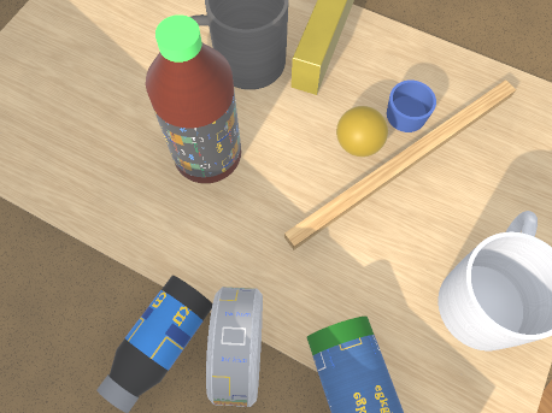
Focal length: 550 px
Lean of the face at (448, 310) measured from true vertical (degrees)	2
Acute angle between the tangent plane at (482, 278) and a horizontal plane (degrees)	0
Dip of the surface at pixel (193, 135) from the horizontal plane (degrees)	90
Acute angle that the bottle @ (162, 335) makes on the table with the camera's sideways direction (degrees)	56
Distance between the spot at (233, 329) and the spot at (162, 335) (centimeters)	7.1
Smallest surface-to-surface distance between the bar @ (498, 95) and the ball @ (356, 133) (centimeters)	1.3
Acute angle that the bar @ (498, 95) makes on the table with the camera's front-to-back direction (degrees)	54
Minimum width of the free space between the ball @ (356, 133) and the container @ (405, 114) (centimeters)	1.3
